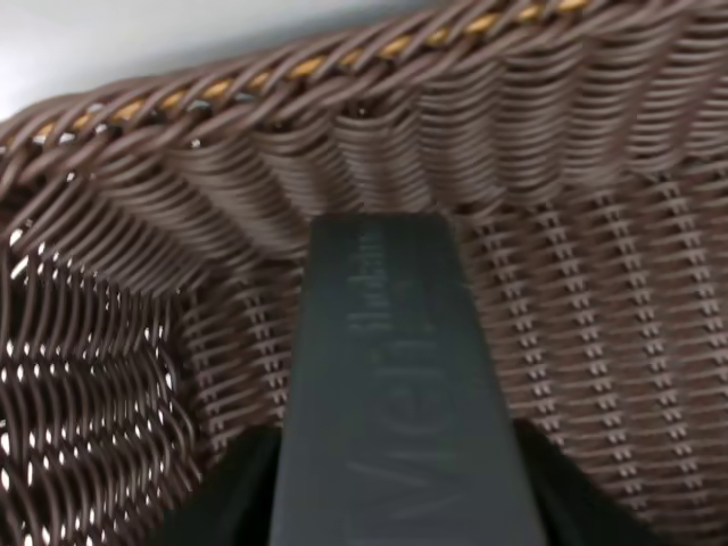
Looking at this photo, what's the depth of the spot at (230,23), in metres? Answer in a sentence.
The spot at (230,23) is at a depth of 0.206 m.
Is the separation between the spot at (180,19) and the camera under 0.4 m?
Yes.
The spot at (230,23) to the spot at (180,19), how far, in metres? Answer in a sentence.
Going straight from the spot at (230,23) to the spot at (180,19) covers 0.014 m.
